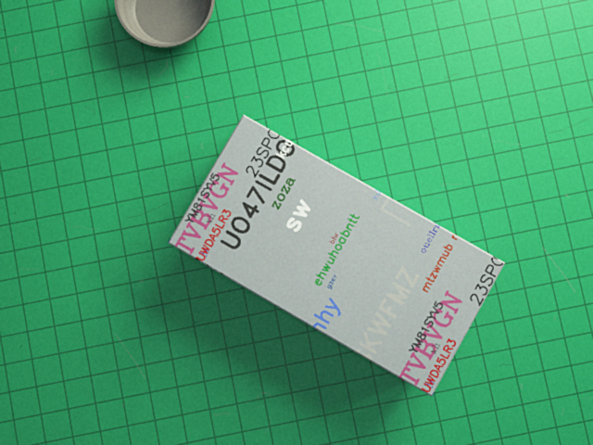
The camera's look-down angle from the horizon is 87 deg.
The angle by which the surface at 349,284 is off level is 0 deg.
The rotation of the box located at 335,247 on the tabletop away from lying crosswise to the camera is 30 deg.
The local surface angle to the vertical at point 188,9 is 90 deg.
